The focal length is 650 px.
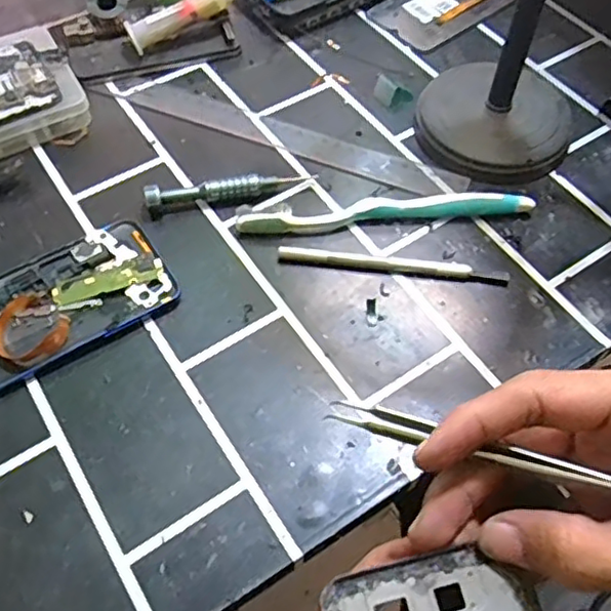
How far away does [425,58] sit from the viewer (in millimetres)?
501

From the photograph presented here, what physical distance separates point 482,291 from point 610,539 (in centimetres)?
20.7

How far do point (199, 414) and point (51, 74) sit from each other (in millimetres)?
272

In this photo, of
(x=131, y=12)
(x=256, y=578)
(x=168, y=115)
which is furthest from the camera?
(x=131, y=12)

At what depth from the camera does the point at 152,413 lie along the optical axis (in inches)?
13.65

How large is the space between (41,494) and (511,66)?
0.37m

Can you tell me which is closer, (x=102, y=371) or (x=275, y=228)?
(x=102, y=371)

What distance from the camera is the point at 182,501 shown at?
32.1 cm

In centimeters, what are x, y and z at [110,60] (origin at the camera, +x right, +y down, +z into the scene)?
(-14.9, -18.6, 49.3)

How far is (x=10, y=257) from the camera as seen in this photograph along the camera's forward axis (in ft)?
1.31

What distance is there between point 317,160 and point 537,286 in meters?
0.17

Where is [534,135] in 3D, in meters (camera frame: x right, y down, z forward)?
(0.151, -0.112, 0.428)

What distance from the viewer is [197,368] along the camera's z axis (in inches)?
14.21

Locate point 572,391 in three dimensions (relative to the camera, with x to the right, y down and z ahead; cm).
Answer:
(8.4, 2.7, 20.5)

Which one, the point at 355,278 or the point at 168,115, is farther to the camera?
the point at 168,115

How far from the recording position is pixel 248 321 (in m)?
0.38

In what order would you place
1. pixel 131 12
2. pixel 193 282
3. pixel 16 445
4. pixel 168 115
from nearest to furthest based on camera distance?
pixel 16 445, pixel 193 282, pixel 168 115, pixel 131 12

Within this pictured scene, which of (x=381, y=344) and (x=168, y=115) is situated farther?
(x=168, y=115)

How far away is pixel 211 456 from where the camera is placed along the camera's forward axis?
1.093 ft

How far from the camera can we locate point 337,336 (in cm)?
37.2

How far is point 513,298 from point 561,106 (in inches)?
6.14

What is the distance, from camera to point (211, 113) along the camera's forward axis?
1.543 ft

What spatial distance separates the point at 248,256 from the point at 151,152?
0.12 meters
